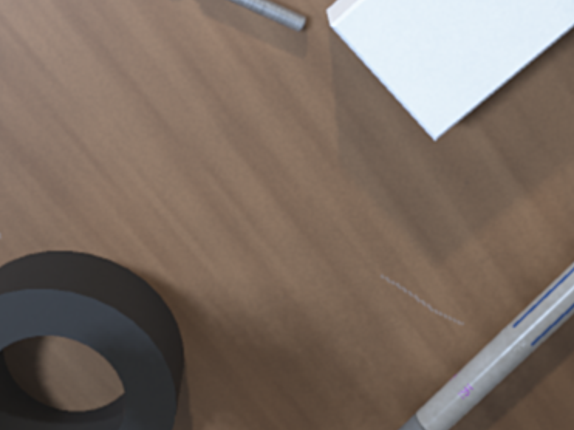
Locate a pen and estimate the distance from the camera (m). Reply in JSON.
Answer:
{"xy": [534, 325], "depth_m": 0.209}

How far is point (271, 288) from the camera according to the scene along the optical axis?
0.214 meters

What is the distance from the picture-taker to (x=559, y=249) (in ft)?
0.690

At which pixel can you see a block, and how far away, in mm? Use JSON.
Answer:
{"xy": [458, 6], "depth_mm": 173}

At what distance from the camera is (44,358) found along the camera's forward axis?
0.221 metres

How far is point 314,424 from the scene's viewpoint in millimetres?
228

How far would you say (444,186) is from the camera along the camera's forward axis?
204mm

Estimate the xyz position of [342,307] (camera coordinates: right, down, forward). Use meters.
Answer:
(0.013, 0.021, 0.216)

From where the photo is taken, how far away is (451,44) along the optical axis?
0.176 metres

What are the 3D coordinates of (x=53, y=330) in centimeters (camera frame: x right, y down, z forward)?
(-4.9, 2.4, 19.6)

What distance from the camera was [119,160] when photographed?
0.201 metres

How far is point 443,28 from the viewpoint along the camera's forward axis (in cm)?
17.5
